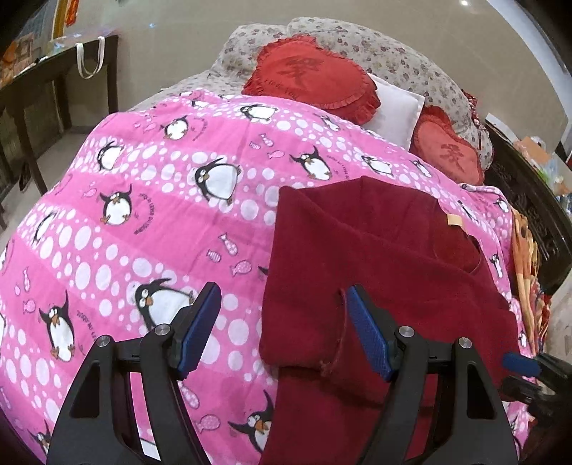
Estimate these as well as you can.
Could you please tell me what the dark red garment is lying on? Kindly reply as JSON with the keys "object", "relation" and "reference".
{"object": "dark red garment", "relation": "on", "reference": "pink penguin blanket"}
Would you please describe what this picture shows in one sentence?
A dark red garment lies on a bed covered with a pink penguin-patterned blanket, with red and white pillows at the far end and black gripper fingers in the foreground.
Point column 370, row 73 from the dark red garment at column 375, row 257, distance in centimetres?
78.8 centimeters.
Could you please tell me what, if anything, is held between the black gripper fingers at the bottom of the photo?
The gripper does not appear to be holding anything.
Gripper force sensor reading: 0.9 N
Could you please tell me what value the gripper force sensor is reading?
The gripper force sensor is reading 0.9 N.
distance camera the pink penguin blanket at column 142, row 214
(Unit: centimetres)
18.7 centimeters.
